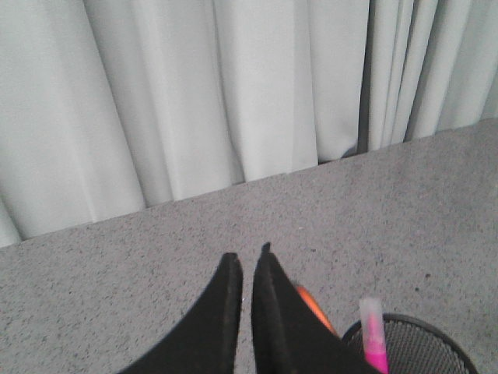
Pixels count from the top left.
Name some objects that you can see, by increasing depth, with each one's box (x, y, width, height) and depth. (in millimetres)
- pink marker: [359, 298, 29, 76], 264 mm
- black mesh cup: [342, 314, 136, 60], 274 mm
- white curtain: [0, 0, 498, 246], 443 mm

